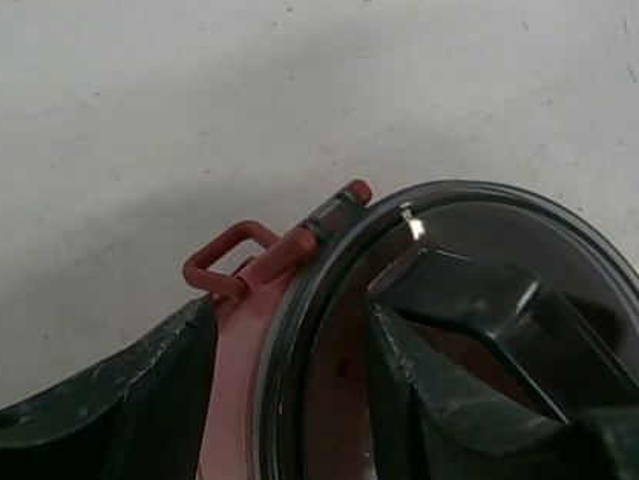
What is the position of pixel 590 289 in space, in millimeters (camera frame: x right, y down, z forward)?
(84, 15, 186)

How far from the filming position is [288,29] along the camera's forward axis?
0.351 metres

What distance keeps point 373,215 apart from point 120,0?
227 mm

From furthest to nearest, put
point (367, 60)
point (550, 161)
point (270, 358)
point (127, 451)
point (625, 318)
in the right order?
1. point (550, 161)
2. point (367, 60)
3. point (625, 318)
4. point (270, 358)
5. point (127, 451)

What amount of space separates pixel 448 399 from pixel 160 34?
0.943 feet

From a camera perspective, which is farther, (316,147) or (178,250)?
(316,147)

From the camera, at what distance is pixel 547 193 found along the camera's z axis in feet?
1.309

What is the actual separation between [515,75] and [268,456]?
0.350 metres

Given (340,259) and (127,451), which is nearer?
(127,451)

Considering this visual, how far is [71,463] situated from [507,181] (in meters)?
0.360

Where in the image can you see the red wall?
[230,388]

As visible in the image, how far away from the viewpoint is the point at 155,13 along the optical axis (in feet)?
1.054

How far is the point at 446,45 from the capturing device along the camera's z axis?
39.7 cm

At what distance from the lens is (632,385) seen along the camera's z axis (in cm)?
14.1

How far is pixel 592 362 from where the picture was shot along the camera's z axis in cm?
13.8

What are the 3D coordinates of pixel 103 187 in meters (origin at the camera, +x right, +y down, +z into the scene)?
(-0.104, -0.025, 0.287)

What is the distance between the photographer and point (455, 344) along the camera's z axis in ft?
0.473

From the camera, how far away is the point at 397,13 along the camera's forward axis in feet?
1.273
